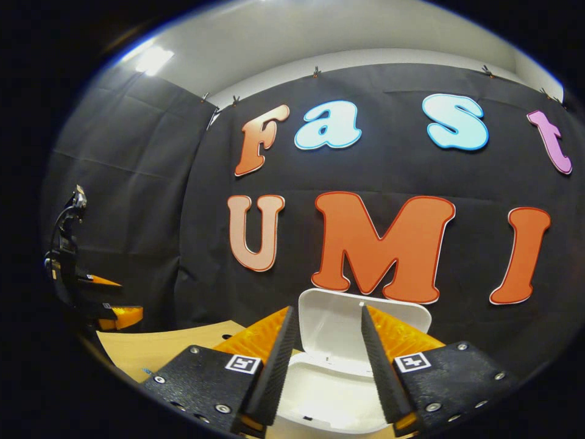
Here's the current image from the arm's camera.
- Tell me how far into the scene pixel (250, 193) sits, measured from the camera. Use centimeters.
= 71
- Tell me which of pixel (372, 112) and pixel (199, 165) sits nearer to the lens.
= pixel (372, 112)
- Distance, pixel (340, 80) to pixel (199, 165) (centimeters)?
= 81
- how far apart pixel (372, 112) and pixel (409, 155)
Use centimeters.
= 20
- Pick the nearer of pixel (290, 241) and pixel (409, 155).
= pixel (409, 155)
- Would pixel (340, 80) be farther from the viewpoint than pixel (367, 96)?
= Yes.
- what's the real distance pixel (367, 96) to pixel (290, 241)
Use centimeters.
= 58
